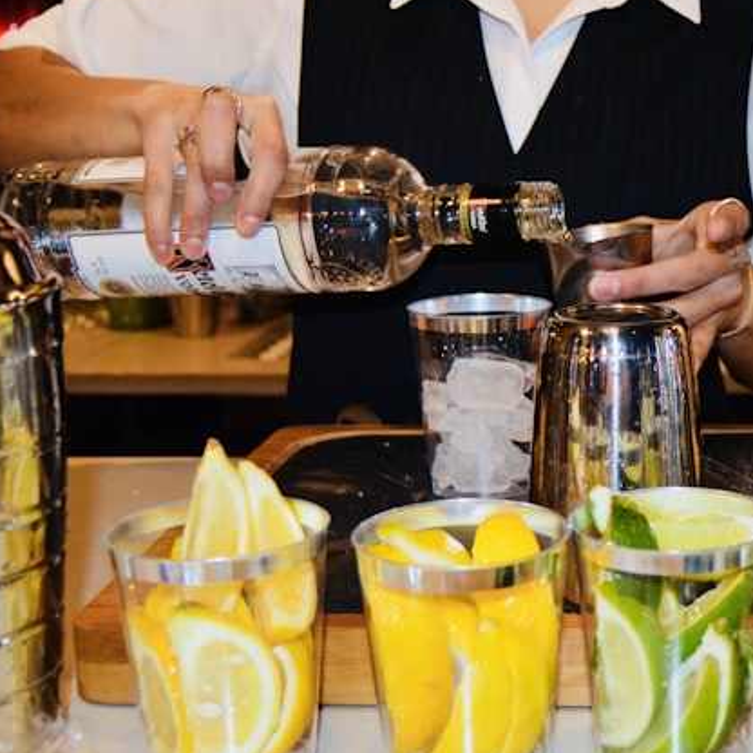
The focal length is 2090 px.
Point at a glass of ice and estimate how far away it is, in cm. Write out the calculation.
Location: (478, 390)
Endpoints: (476, 294), (478, 495)
Size in pixels = √((478 − 476)² + (495 − 294)²) = 201 px
Physical size ≈ 11.3 cm
Distance from the camera = focal length × physical size ÷ size in pixels = 2090 × 11.3 ÷ 201 = 117.5 cm
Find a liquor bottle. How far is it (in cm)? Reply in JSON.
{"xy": [297, 234], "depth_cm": 116.5}
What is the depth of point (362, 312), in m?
1.569
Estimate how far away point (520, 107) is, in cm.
152.4
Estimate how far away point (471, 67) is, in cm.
152.2
